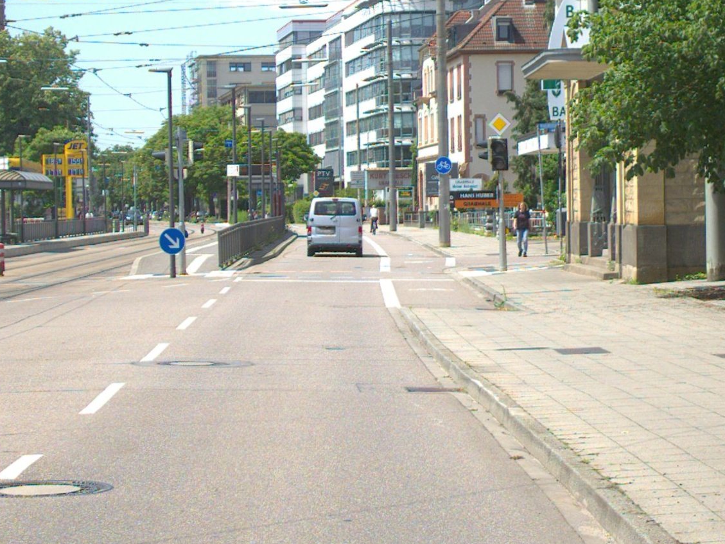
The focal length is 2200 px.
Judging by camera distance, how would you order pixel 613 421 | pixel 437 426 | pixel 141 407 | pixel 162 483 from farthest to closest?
pixel 141 407 > pixel 437 426 > pixel 613 421 > pixel 162 483

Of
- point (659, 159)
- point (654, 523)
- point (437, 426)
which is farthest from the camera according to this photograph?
point (659, 159)

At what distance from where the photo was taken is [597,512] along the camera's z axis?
37.5 feet

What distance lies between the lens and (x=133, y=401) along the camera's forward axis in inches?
708

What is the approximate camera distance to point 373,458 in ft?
45.5

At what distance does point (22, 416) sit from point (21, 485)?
4439 millimetres

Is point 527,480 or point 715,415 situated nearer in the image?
point 527,480

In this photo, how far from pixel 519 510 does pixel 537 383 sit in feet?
24.4

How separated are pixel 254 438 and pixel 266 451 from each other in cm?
83

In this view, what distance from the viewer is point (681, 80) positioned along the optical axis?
32075 millimetres

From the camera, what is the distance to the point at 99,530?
10.5 meters

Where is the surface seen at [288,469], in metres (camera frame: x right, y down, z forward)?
(-0.45, 1.18, 13.26)

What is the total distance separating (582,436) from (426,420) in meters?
2.48

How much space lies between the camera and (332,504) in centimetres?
1159

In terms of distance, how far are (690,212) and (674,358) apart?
1831 centimetres

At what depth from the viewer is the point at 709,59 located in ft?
108

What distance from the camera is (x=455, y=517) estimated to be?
1119 cm

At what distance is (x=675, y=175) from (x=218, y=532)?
29497mm

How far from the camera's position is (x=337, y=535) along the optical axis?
1041 centimetres

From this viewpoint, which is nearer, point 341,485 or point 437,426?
point 341,485

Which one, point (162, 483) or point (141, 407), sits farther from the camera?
point (141, 407)

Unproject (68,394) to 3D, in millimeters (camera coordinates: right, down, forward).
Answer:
(-2492, 1029, 18661)

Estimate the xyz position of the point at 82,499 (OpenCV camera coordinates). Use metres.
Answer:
(-1.49, 1.20, 11.74)
